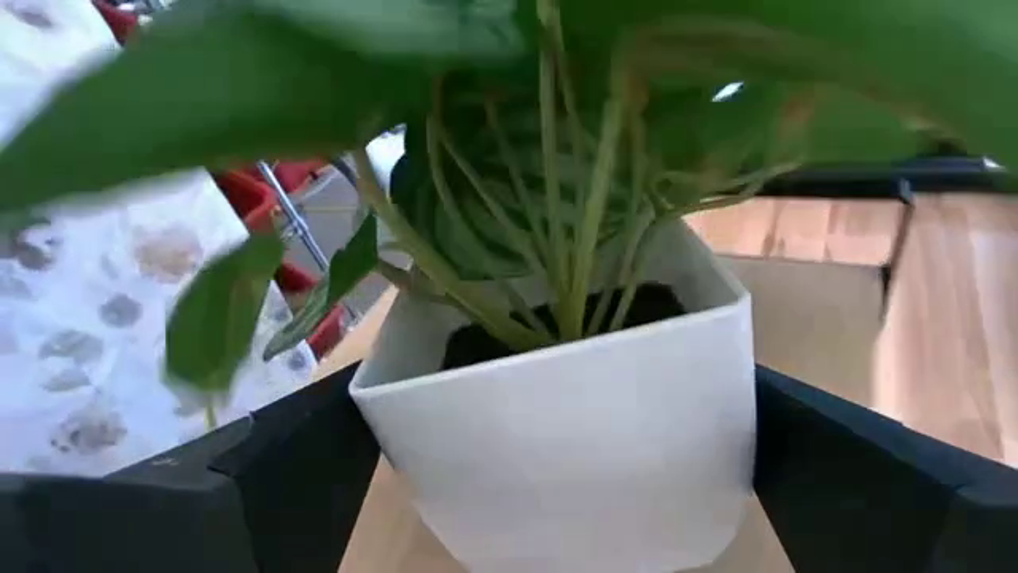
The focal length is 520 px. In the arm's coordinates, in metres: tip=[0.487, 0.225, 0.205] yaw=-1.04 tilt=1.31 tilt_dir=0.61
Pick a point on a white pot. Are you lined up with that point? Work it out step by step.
White pot: pixel (573, 420)
Going straight down, the gripper lands: below the image
Gap right in the image ~ 0.004 m
Gap up in the image ~ -0.022 m, after correcting for the viewing angle (in raw pixels, the point is above the landing spot)
Image right, in the arm's axes = (cos(yaw), sin(yaw)) = (cos(-1.04), sin(-1.04)) = (0.506, -0.862)
Image up, in the arm's axes = (-sin(yaw), cos(yaw)) = (0.862, 0.506)
Move = gap right * image right + gap up * image up = 0.004 * (0.506, -0.862) + (-0.022) * (0.862, 0.506) = (-0.017, -0.015) m
Goal = tip + move = (0.487, 0.225) + (-0.017, -0.015) = (0.470, 0.210) m
Distance to move = sqrt((-0.017)**2 + (-0.015)**2) = 0.023 m
Lined up (within 0.02 m)? 0.023 >= 0.02, so no
